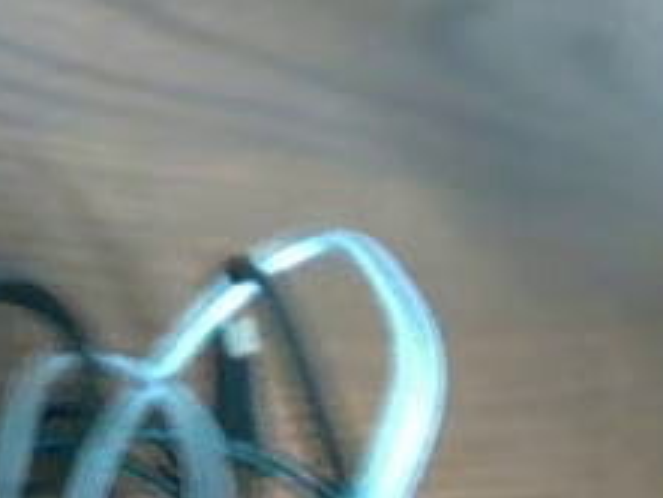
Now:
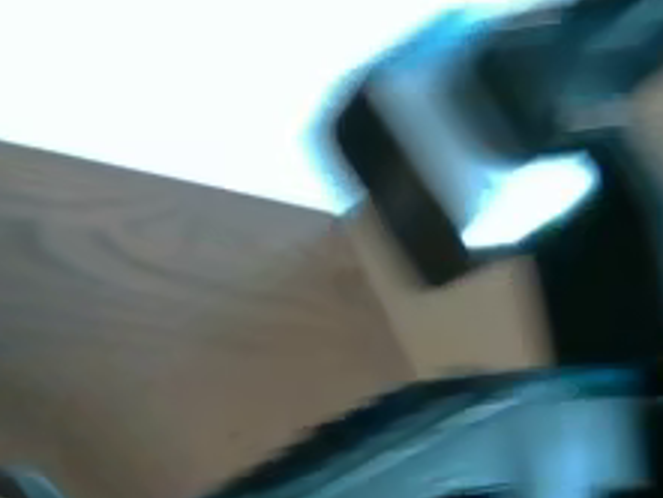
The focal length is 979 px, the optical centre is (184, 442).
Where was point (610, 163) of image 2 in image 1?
moved
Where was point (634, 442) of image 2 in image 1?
out of view
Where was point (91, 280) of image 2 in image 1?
out of view
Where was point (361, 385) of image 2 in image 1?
out of view
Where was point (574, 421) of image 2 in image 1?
out of view
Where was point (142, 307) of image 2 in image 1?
out of view
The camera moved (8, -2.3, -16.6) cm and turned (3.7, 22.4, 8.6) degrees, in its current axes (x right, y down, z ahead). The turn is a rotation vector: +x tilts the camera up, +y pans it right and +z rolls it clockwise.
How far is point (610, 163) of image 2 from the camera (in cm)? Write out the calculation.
Match in image 1: it moved, so can't triangulate
Estimated depth ~ 16.5 cm
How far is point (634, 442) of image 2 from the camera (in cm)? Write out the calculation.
Match in image 1: out of view, so can't triangulate
Estimated depth ~ 13.9 cm
